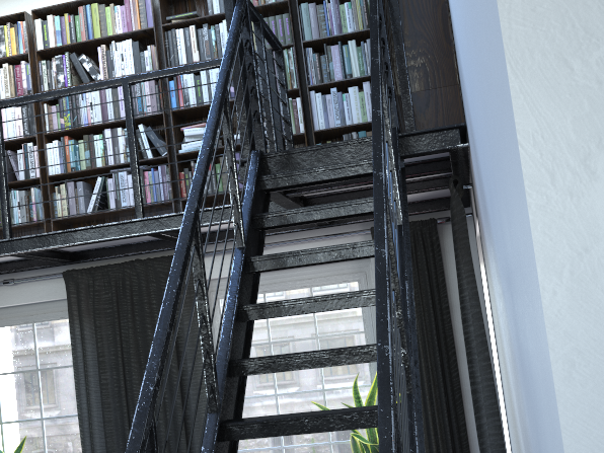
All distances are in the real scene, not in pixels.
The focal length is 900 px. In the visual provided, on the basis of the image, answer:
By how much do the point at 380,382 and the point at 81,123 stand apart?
14.4 ft

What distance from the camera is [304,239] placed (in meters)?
5.73

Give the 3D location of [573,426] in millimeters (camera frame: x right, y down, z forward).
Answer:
(304, 225, 1023)

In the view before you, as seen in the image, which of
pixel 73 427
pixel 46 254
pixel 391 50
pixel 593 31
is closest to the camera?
pixel 593 31

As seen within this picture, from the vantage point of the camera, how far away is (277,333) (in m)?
5.93

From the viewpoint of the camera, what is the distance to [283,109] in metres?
4.88

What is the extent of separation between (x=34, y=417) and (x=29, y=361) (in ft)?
1.28

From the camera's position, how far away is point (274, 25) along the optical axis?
18.7 ft

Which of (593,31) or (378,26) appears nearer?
(593,31)

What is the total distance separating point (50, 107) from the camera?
595 cm

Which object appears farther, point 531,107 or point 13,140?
point 13,140

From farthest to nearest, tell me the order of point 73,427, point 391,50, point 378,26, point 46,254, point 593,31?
point 73,427
point 46,254
point 391,50
point 378,26
point 593,31

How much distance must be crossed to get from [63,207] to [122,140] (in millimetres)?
596

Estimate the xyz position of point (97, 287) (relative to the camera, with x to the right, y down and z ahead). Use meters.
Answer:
(-1.36, 0.41, 5.92)

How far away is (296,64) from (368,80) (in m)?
0.46

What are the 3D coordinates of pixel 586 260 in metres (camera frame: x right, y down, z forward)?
(0.32, 0.04, 1.04)

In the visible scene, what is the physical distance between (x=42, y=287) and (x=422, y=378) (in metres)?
2.65

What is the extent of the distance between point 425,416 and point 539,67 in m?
4.64

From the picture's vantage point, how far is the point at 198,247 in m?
2.65

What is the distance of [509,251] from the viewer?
1.64 meters

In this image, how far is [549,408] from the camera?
1159 mm

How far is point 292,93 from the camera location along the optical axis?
18.7ft

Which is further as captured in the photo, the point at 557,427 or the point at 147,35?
the point at 147,35
